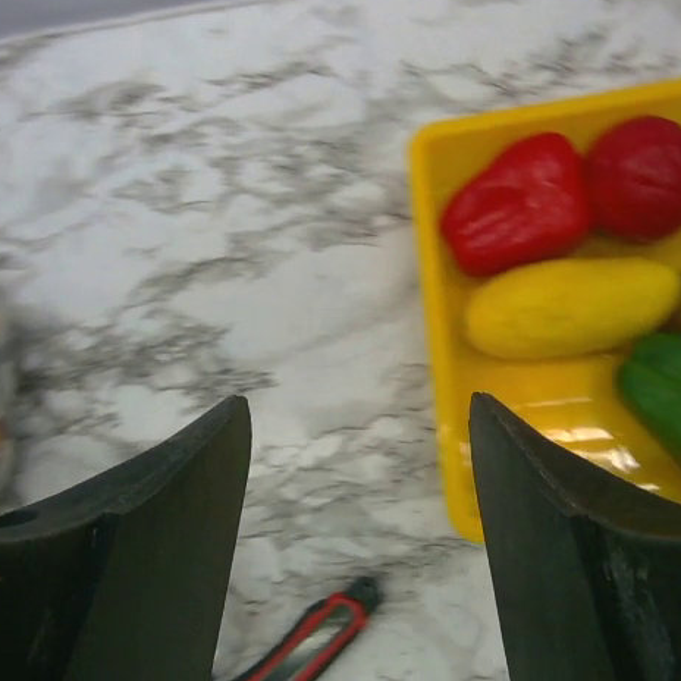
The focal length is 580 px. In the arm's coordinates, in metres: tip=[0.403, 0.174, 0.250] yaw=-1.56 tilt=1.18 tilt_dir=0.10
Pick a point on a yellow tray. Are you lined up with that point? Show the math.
Yellow tray: pixel (435, 345)
Where the gripper would land if lowered vertically: (442, 467)
Gap right in the picture ≈ 0.004 m
Gap up in the picture ≈ 0.062 m
Picture right, in the arm's axes = (cos(yaw), sin(yaw)) = (cos(-1.56), sin(-1.56)) = (0.011, -1.000)
Picture up, in the arm's axes = (-sin(yaw), cos(yaw)) = (1.000, 0.011)
Move = gap right × picture right + gap up × picture up = 0.004 × (0.011, -1.000) + 0.062 × (1.000, 0.011) = (0.062, -0.003) m
Target = tip + move = (0.403, 0.174) + (0.062, -0.003) = (0.465, 0.171) m
Length of the move = √(0.062² + (-0.003)²) = 0.062 m
Lined up (within 0.02 m)? 0.062 ≥ 0.02, so no
